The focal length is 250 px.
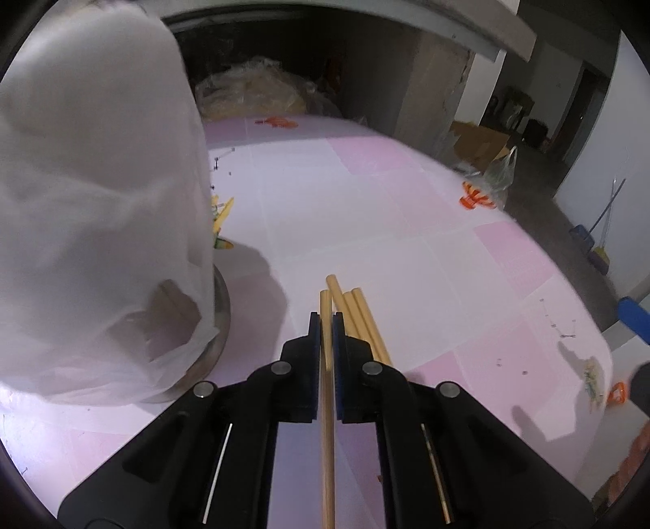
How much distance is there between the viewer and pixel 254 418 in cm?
5.4

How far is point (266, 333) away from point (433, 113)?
424 mm

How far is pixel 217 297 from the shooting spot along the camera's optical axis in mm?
149

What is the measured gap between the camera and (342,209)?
224mm

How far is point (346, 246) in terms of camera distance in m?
0.198

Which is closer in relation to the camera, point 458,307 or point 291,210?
point 458,307

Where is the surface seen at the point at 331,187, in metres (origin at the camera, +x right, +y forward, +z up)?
(0.004, 0.242, 0.071)

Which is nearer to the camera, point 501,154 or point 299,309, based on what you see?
point 299,309

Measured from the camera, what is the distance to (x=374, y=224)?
0.218m

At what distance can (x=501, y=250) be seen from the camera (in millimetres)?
225

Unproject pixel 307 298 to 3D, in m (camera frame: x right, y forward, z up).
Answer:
(-0.013, 0.167, -0.027)

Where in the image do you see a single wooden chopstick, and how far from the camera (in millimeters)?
(327,407), 106 millimeters

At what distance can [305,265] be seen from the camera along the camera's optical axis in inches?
7.21

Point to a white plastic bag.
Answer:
[94, 195]

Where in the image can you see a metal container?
[219,322]

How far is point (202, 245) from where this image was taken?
86 mm

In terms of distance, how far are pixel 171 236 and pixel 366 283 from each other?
5.59 inches

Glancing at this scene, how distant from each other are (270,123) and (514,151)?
1213 millimetres

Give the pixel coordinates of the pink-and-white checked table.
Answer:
(366,195)

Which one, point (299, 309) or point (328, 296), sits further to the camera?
point (299, 309)

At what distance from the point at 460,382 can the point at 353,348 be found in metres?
0.111
